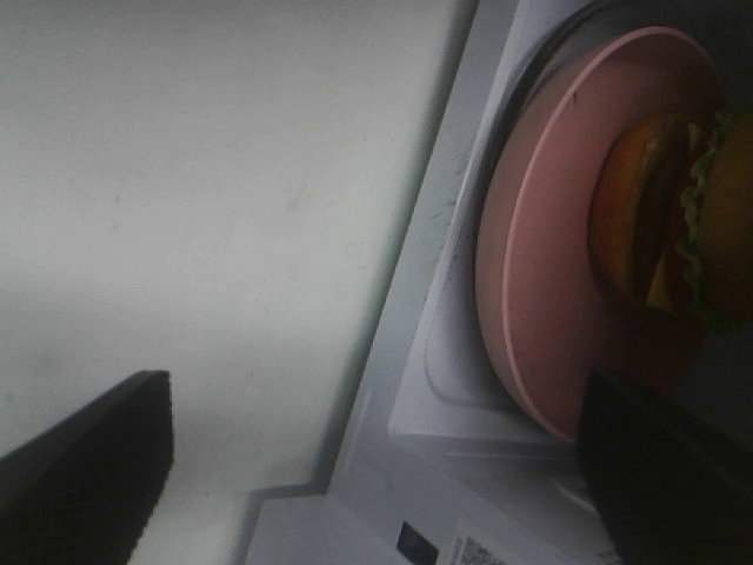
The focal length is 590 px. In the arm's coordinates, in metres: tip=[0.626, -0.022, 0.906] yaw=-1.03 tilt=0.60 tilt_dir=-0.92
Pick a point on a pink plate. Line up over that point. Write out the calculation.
Pink plate: at (534, 211)
Spot straight below the gripper: (158, 241)
Offset right in the picture ≈ 0.184 m
Offset up in the picture ≈ -0.002 m
Picture right, in the arm's axes = (cos(yaw), sin(yaw)) = (cos(-1.03), sin(-1.03)) = (0.515, -0.857)
Picture up, in the arm's axes = (-sin(yaw), cos(yaw)) = (0.857, 0.515)
Move = offset right × picture right + offset up × picture up = 0.184 × (0.515, -0.857) + (-0.002) × (0.857, 0.515) = (0.093, -0.159) m
Goal = tip + move = (0.626, -0.022) + (0.093, -0.159) = (0.719, -0.181) m
Length of the move = √(0.093² + (-0.159)²) = 0.184 m
Lined up before moving (within 0.02 m)? 0.184 ≥ 0.02, so no
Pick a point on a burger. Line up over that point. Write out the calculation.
Burger: at (671, 220)
Spot straight below the gripper: (158, 241)
Offset right in the picture ≈ 0.232 m
Offset up in the picture ≈ -0.004 m
Picture right, in the arm's axes = (cos(yaw), sin(yaw)) = (cos(-1.03), sin(-1.03)) = (0.515, -0.857)
Picture up, in the arm's axes = (-sin(yaw), cos(yaw)) = (0.857, 0.515)
Move = offset right × picture right + offset up × picture up = 0.232 × (0.515, -0.857) + (-0.004) × (0.857, 0.515) = (0.116, -0.201) m
Goal = tip + move = (0.626, -0.022) + (0.116, -0.201) = (0.742, -0.223) m
Length of the move = √(0.116² + (-0.201)²) = 0.232 m
Lined up before moving (within 0.02 m)? 0.232 ≥ 0.02, so no
